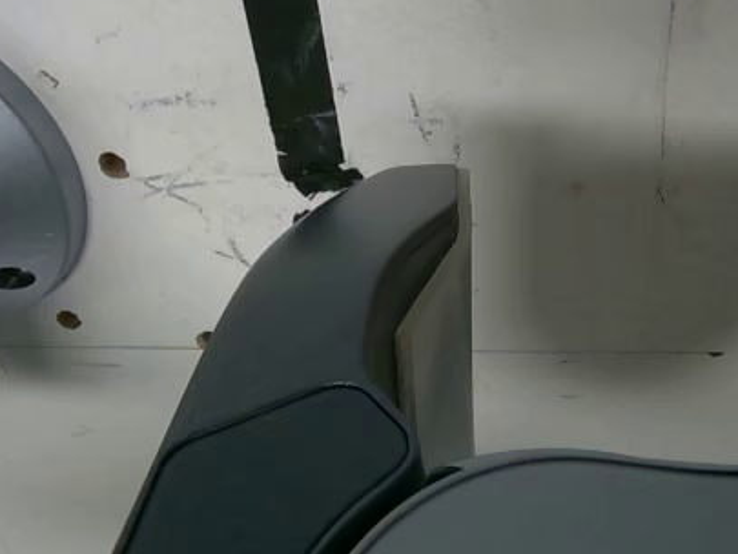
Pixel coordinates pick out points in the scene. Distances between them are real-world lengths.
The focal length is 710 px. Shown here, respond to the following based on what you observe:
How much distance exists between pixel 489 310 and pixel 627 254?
4.9 centimetres

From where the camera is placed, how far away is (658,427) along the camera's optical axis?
0.827 feet

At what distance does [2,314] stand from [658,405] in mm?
231

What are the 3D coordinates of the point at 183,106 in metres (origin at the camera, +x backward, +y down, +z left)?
(-0.212, -0.049, 0.053)

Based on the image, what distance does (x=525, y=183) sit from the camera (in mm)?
206

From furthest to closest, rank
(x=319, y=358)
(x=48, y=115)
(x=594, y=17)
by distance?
(x=48, y=115) → (x=594, y=17) → (x=319, y=358)

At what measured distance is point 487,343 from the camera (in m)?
0.242

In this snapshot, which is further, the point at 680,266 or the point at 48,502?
the point at 48,502

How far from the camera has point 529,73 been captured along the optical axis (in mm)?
187

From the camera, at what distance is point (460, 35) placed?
185mm

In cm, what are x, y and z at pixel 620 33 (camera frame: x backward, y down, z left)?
(-17.6, -6.3, -6.5)

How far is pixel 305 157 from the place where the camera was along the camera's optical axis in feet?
0.703

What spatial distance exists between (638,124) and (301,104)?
0.095 meters

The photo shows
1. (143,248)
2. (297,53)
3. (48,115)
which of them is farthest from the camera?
(143,248)

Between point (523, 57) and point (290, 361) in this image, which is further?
point (523, 57)

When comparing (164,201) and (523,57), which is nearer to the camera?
(523,57)

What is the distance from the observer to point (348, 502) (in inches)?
2.55

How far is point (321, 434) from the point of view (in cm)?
7.1

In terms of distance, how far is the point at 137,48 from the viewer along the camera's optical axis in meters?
0.204

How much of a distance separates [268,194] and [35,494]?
207 mm

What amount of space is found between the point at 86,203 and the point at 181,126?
0.152 feet

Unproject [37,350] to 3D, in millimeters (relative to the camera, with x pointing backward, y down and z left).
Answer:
(-283, 28, 124)

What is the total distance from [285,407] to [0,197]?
18.0cm
